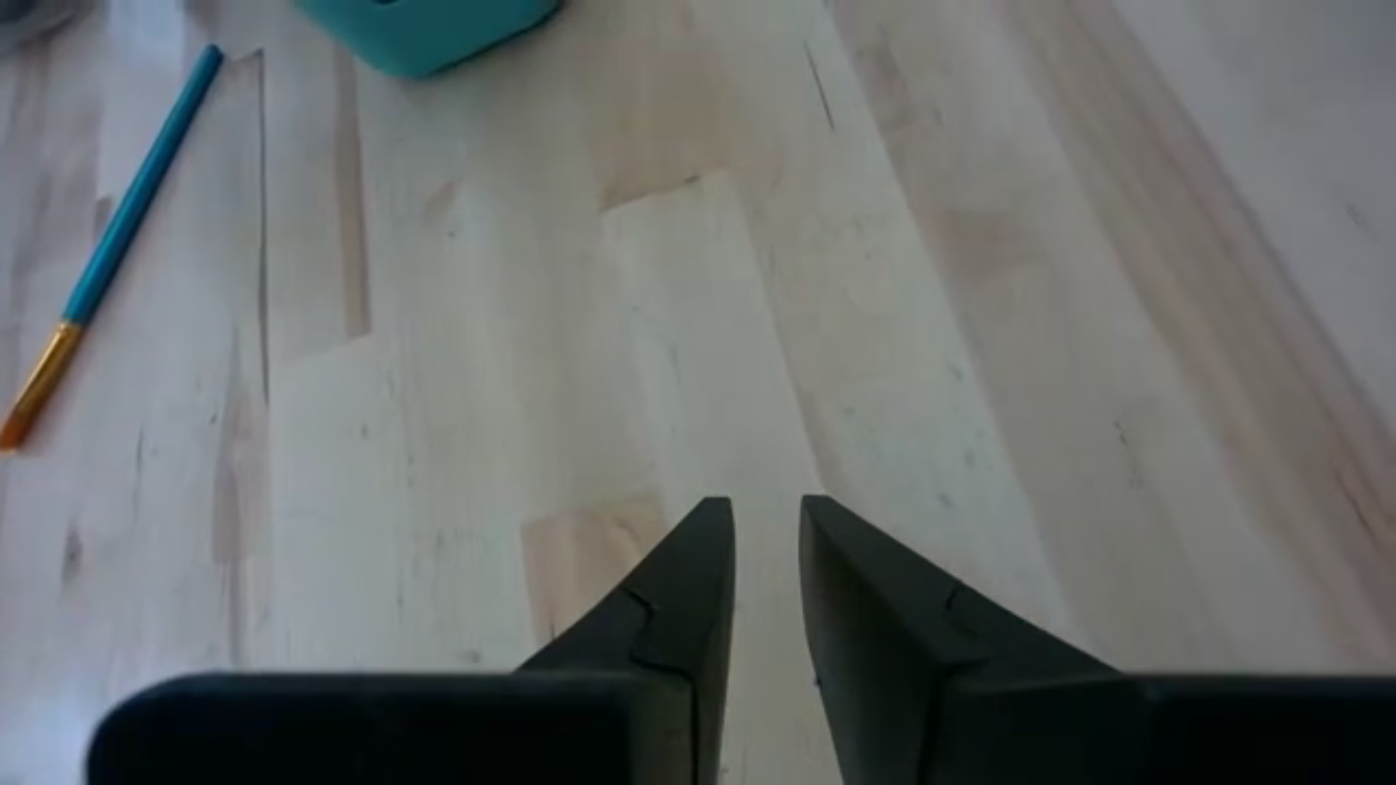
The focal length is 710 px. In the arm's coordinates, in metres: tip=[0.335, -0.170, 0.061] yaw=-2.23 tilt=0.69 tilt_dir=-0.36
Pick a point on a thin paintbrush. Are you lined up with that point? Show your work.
Thin paintbrush: pixel (127, 216)
Where the gripper would land if lowered straight down: (817, 561)
Offset right in the picture ≈ -0.273 m
Offset up in the picture ≈ 0.142 m
Picture right, in the arm's axes = (cos(yaw), sin(yaw)) = (cos(-2.23), sin(-2.23)) = (-0.612, -0.790)
Picture up, in the arm's axes = (-sin(yaw), cos(yaw)) = (0.790, -0.612)
Move = offset right · picture right + offset up · picture up = -0.273 · (-0.612, -0.790) + 0.142 · (0.790, -0.612) = (0.279, 0.129) m
New position = tip + move = (0.335, -0.170) + (0.279, 0.129) = (0.614, -0.041) m
Distance to move = √(0.279² + 0.129²) = 0.307 m
Lined up (within 0.02 m)? 0.307 ≥ 0.02, so no
